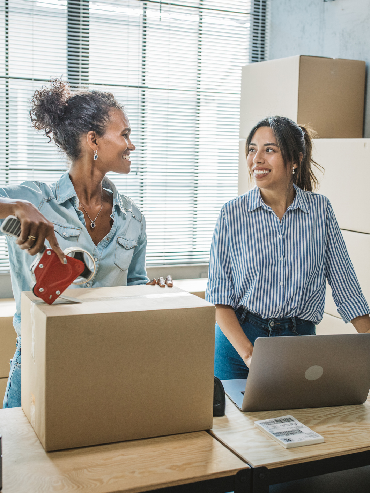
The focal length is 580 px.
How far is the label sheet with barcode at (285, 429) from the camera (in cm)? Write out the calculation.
Edges: (254, 422), (324, 441)
Actual span ≈ 17.0 cm
Span in pixels = √((324 - 254)² + (441 - 422)²) = 73 px
Depth = focal length × actual span / span in pixels = 580 × 17.0 / 73 = 135.1 cm
